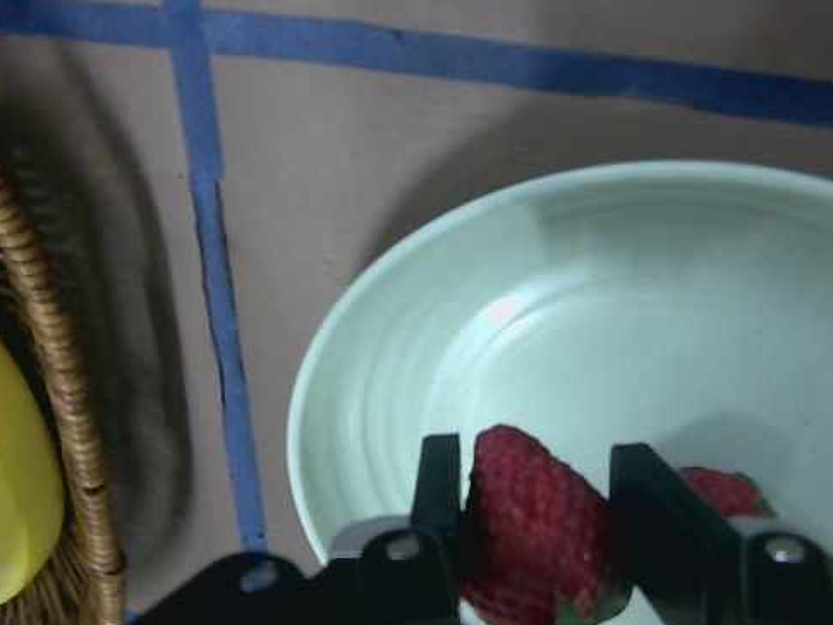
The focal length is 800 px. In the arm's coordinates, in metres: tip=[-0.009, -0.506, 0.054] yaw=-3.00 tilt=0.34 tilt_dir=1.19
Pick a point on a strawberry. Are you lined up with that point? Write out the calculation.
Strawberry: at (540, 546)
Spot straight below the gripper: (544, 480)
Error right in the picture ≈ 0.004 m
Error up in the picture ≈ 0.011 m (measured in the arm's xy plane; from this camera angle, the point appears below the landing spot)
Picture right, in the arm's axes = (cos(yaw), sin(yaw)) = (cos(-3.00), sin(-3.00)) = (-0.990, -0.141)
Picture up, in the arm's axes = (-sin(yaw), cos(yaw)) = (0.141, -0.990)
Move = error right × picture right + error up × picture up = 0.004 × (-0.990, -0.141) + 0.011 × (0.141, -0.990) = (-0.002, -0.011) m
Goal = tip + move = (-0.009, -0.506) + (-0.002, -0.011) = (-0.011, -0.517) m
Distance to move = √((-0.002)² + (-0.011)²) = 0.011 m
Lined up (within 0.02 m)? 0.011 < 0.02, so yes
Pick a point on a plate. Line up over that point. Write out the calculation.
Plate: at (773, 323)
Spot straight below the gripper: (544, 480)
Error right in the picture ≈ 0.047 m
Error up in the picture ≈ 0.015 m
Picture right, in the arm's axes = (cos(yaw), sin(yaw)) = (cos(-3.00), sin(-3.00)) = (-0.990, -0.141)
Picture up, in the arm's axes = (-sin(yaw), cos(yaw)) = (0.141, -0.990)
Move = error right × picture right + error up × picture up = 0.047 × (-0.990, -0.141) + 0.015 × (0.141, -0.990) = (-0.044, -0.021) m
Goal = tip + move = (-0.009, -0.506) + (-0.044, -0.021) = (-0.053, -0.527) m
Distance to move = √((-0.044)² + (-0.021)²) = 0.049 m
Lined up before the move (within 0.02 m)? 0.049 ≥ 0.02, so no
